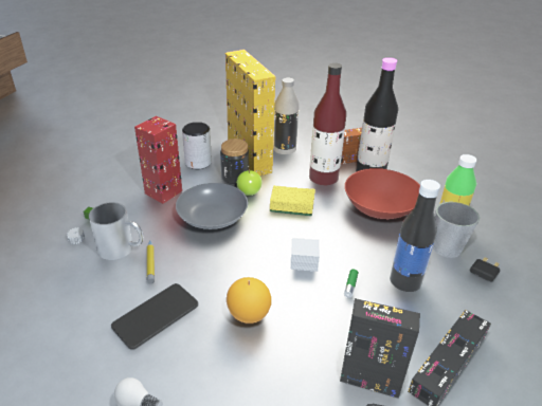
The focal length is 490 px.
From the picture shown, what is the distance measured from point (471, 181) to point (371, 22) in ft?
4.934

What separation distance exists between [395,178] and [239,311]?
567 millimetres

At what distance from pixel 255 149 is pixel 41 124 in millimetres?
760

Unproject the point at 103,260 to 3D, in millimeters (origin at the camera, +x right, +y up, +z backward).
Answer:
(-360, -124, -1029)

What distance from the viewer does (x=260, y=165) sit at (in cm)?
128.5

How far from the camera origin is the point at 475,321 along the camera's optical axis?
0.895 meters

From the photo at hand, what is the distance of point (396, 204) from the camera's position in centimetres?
121.1

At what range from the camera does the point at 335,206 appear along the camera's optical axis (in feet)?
3.955

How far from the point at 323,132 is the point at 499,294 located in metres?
0.494

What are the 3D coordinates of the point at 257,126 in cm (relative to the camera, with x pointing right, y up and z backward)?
(-3.4, 18.8, -121.1)

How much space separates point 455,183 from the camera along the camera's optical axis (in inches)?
41.85

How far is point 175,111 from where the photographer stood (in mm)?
1598

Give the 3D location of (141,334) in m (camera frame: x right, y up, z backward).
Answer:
(-0.233, -0.237, -0.871)

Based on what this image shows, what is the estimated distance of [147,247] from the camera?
1045 mm

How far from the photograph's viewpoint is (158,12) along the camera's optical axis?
2515mm

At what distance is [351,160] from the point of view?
1.359 meters
